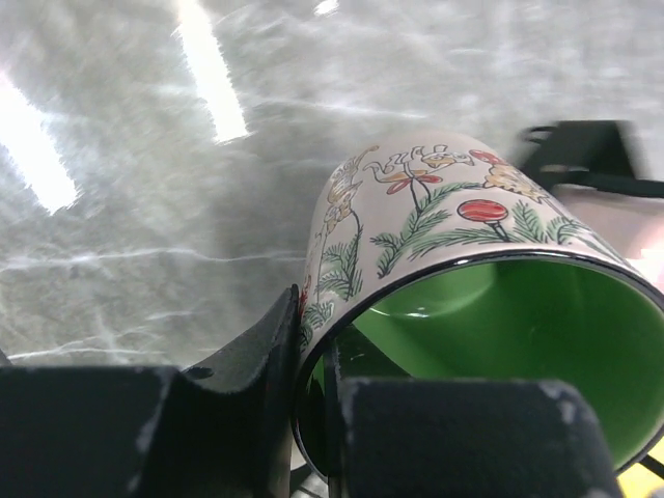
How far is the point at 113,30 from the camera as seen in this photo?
21.6 cm

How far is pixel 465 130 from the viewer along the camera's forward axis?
32.4 cm

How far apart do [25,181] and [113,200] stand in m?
0.044

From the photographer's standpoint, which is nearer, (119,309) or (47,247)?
(47,247)

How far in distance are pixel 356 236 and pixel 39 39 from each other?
0.208m

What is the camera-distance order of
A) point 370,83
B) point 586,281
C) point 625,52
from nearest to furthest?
point 586,281 < point 370,83 < point 625,52

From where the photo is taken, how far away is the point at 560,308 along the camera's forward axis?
0.469 ft

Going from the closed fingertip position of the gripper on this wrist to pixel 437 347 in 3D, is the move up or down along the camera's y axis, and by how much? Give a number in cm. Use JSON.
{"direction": "down", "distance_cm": 2.2}

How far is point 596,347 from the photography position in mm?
129

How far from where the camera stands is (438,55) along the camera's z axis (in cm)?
29.6

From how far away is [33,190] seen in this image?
0.724 feet

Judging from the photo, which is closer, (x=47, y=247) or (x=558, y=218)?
(x=558, y=218)

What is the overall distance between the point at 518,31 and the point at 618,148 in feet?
0.393

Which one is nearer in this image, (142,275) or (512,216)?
(512,216)

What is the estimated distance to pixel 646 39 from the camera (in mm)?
380

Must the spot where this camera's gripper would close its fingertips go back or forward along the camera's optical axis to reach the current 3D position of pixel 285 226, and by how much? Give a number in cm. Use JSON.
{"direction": "forward", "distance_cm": 13.6}

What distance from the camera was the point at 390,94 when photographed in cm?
29.0

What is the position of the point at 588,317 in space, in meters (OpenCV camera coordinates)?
(0.084, 0.022, 0.131)

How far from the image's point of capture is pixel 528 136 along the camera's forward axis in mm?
348

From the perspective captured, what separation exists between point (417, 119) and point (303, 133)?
92 millimetres

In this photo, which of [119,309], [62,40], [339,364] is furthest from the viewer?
[119,309]

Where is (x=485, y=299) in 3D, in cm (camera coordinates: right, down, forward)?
(6.6, 2.0, 17.3)

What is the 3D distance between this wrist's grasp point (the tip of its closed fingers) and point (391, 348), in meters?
0.043

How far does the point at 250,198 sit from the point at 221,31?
100 mm

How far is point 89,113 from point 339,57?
0.156m

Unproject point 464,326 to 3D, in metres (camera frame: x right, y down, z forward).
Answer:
(0.057, 0.032, 0.172)

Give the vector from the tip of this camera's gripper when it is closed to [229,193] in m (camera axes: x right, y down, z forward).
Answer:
(-0.059, -0.055, 0.114)
